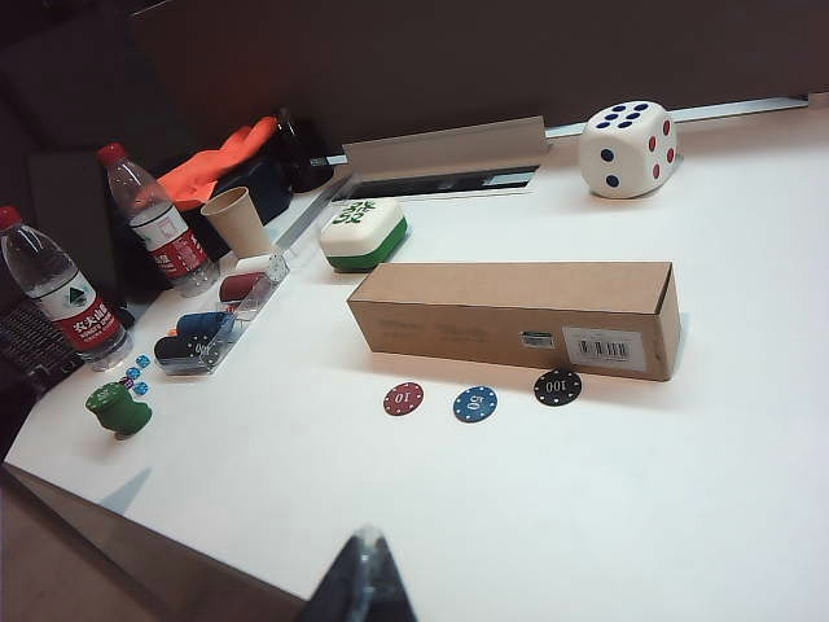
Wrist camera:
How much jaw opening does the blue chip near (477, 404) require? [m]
0.039 metres
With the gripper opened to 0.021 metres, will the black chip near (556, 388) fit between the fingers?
No
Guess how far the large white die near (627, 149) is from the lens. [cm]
63.0 centimetres
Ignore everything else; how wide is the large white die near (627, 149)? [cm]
11.6 centimetres
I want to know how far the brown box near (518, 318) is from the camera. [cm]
48.2 centimetres
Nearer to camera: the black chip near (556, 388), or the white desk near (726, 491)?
The white desk
